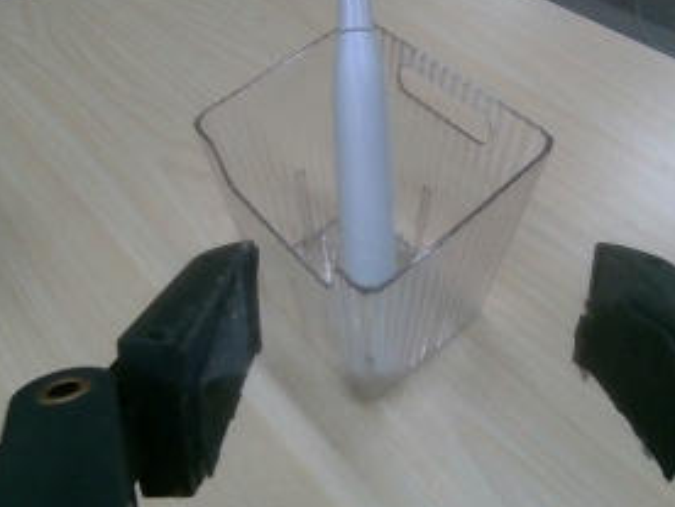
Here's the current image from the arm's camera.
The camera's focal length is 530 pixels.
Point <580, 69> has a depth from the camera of 39.8 centimetres.
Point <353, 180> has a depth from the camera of 22.4 centimetres.
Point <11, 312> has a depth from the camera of 28.9 centimetres.
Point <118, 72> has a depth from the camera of 41.2 centimetres.
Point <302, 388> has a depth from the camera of 25.6 centimetres.
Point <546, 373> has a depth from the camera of 25.4 centimetres.
